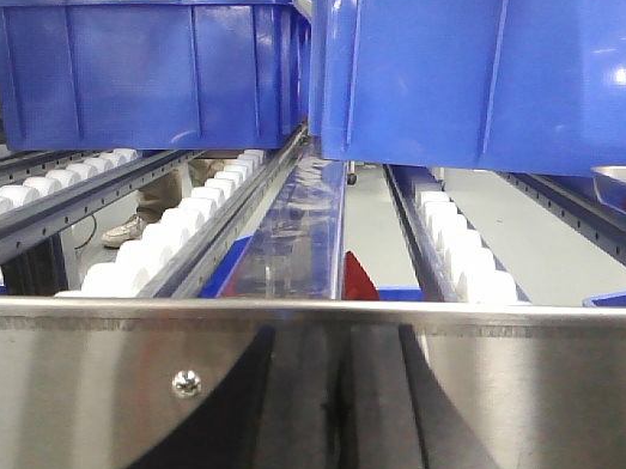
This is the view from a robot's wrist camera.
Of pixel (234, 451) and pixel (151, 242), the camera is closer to pixel (234, 451).
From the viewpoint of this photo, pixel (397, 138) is 44.0 cm away.
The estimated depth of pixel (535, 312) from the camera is 17.1 cm.
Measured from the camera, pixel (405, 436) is 7.9 cm away.
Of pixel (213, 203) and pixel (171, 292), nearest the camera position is pixel (171, 292).
